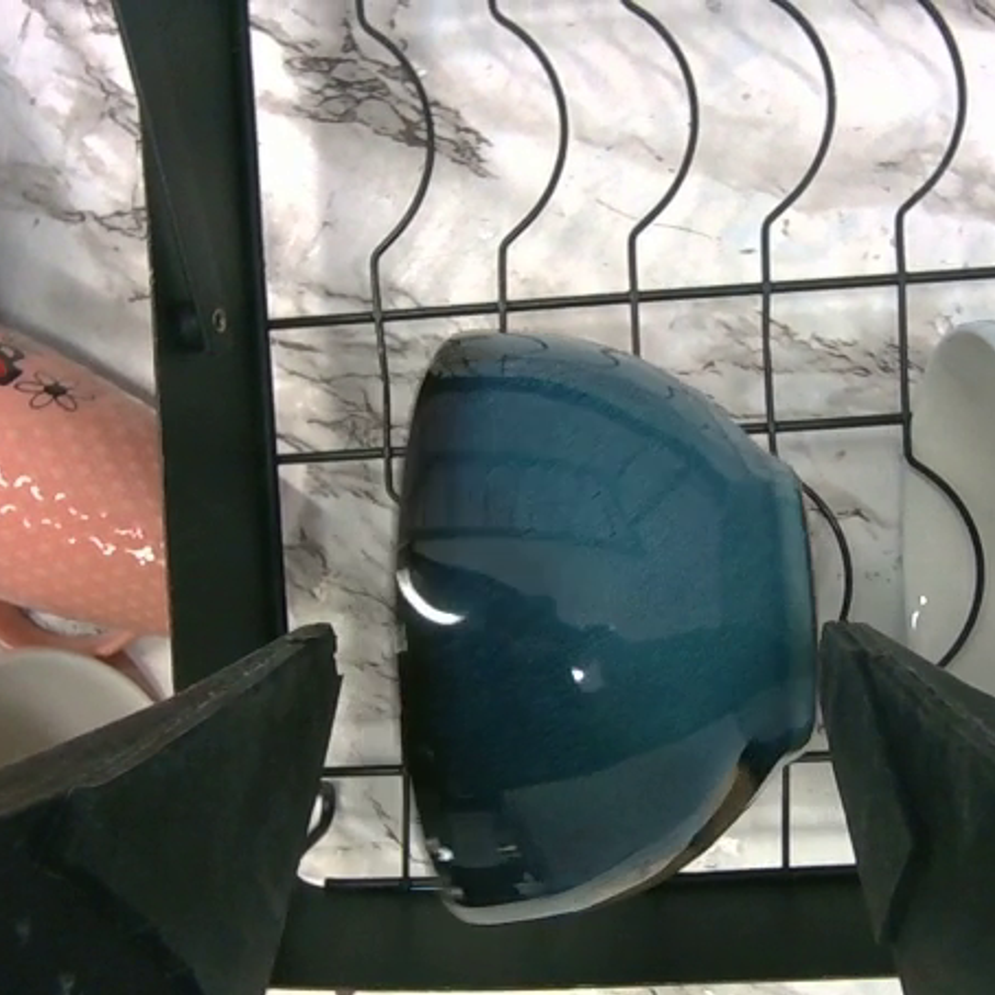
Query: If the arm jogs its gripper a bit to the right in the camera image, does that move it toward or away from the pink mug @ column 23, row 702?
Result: away from
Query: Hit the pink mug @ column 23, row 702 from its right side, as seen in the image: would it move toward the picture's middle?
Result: no
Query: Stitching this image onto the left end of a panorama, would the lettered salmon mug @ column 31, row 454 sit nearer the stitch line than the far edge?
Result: no
